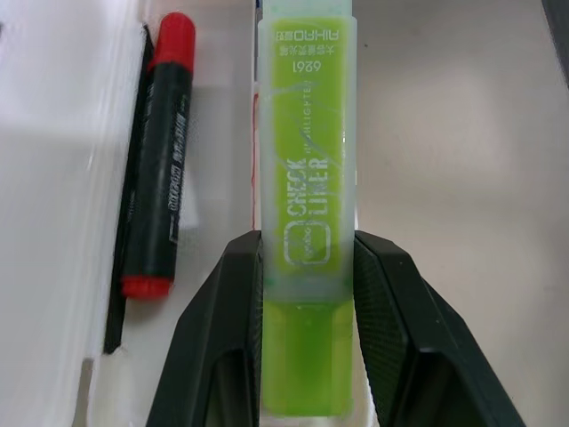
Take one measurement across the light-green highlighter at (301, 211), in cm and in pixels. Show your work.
True size ≈ 2.4 cm
Edge pixels: (261, 211), (354, 211)
Size in pixels = 354 - 261 = 93 px
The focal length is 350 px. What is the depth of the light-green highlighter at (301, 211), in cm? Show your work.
Distance from the camera = focal length × true size / size in pixels = 350 × 2.4 / 93 = 9.0 cm
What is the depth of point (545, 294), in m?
0.13
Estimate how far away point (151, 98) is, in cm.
14.1
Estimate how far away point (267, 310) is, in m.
0.09
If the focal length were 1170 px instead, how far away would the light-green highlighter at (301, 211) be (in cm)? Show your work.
Distance from the camera = focal length × true size / size in pixels = 1170 × 2.4 / 93 = 30.2 cm
